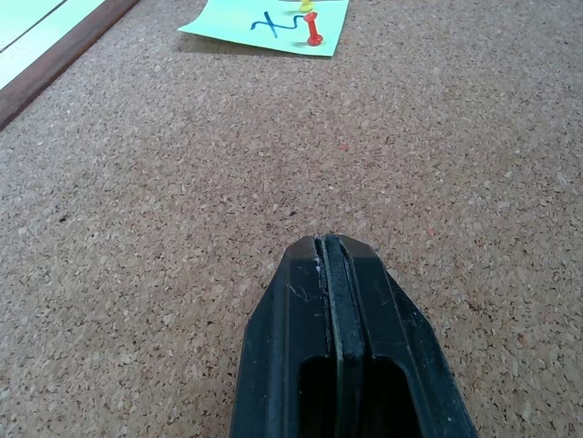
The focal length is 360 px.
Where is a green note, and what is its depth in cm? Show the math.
Position in the image: (241, 22)
Opposite edges: (181, 28), (341, 28)
Apparent size = 341 - 181 = 160 px
True size ~ 8.1 cm
Depth = focal length * true size / apparent size = 360 * 8.1 / 160 = 18.2 cm
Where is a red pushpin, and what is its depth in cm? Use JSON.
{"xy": [316, 38], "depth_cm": 17.1}
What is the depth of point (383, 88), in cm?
14.9
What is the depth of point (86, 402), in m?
0.088
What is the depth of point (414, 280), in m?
0.101
